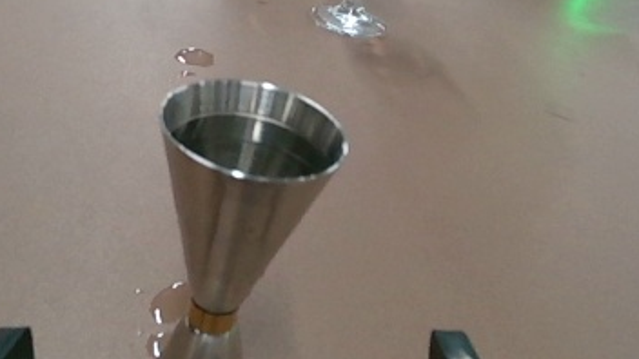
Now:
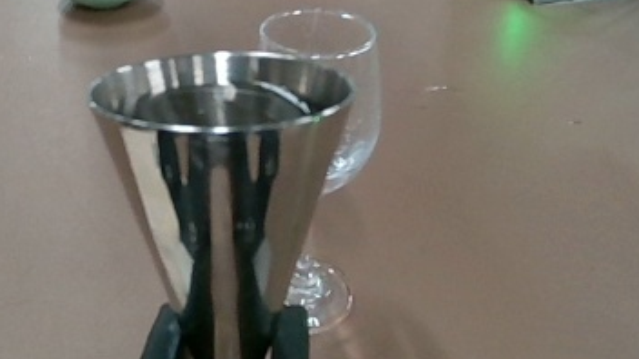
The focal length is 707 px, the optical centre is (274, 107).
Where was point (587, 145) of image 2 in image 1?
[608, 34]
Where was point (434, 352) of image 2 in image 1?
[438, 67]
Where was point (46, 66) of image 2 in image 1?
out of view
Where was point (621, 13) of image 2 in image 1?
out of view
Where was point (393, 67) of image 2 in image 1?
out of view
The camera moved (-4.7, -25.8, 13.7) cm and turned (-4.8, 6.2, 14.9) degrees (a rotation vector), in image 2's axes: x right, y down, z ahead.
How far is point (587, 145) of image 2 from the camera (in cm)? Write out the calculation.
In image 1: (608, 34)
Lens distortion: small
Corrected for the turn = (608, 34) rotated by (4.8, -6.2, -14.9) degrees = (488, -94)
Disparity in y = -94 - 145 = -239 px
Pixels from centre = -94 - 107 = -201 px
Depth = (focal length × move down - pixels from centre × move ahead) / disparity = (707 × (-25.8) - (-201) × 13.7) / (-239) = (-18240.6 - (-2753.7)) / (-239) = -15486.9 / (-239) = 64.8 cm
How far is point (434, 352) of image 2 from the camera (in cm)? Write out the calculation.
In image 1: (438, 67)
Lens distortion: small
Corrected for the turn = (438, 67) rotated by (4.8, -6.2, -14.9) degrees = (338, -22)
Disparity in y = -22 - 352 = -374 px
Pixels from centre = -22 - 107 = -129 px
Depth = (focal length × move down - pixels from centre × move ahead) / disparity = (707 × (-25.8) - (-129) × 13.7) / (-374) = (-18240.6 - (-1767.3)) / (-374) = -16473.3 / (-374) = 44.0 cm
